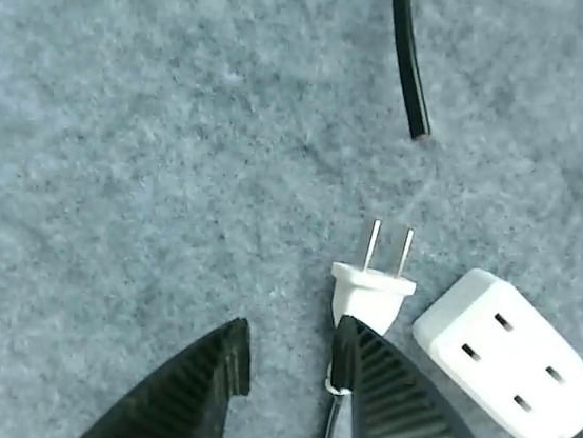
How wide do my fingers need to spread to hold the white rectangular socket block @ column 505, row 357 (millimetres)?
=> 31
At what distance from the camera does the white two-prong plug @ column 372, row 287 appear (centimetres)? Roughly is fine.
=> 15
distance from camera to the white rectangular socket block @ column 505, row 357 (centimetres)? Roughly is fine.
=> 14
